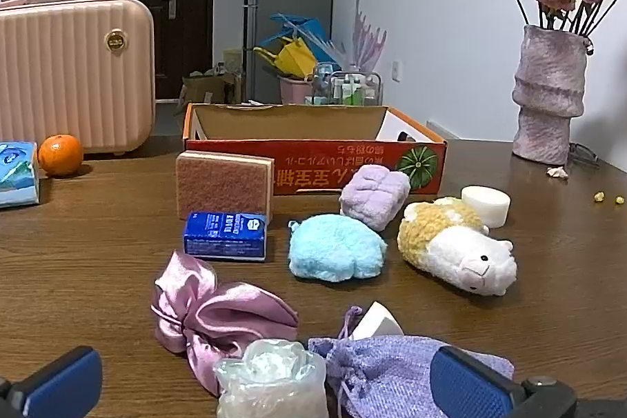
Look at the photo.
[request] What's the end-to-end length of the blue carton at (226,237)? No need to be exact.
[reply] 0.07 m.
[request] Camera-wise, the lilac drawstring pouch at (379,377) or the sponge at (210,181), which is closer?
[reply] The lilac drawstring pouch, it seems.
[request] what is distance of the blue carton at (226,237) to the camera
No need to be exact.
[reply] It's roughly 0.46 m from the lens.
[request] From the camera's point of view, which is nearer: the lilac towel roll at (375,194) or the pink case?
[reply] That's the lilac towel roll.
